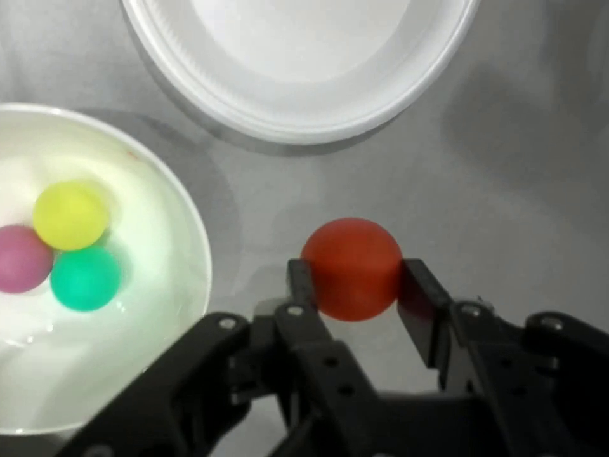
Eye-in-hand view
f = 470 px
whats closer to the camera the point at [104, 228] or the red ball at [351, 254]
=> the red ball at [351, 254]
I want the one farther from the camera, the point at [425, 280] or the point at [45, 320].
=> the point at [45, 320]
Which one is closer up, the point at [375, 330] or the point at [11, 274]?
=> the point at [11, 274]
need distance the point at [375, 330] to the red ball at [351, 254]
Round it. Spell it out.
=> twenty-six centimetres
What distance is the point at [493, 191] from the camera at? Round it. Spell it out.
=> thirty-nine centimetres
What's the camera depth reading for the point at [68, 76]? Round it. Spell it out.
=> twenty-seven centimetres
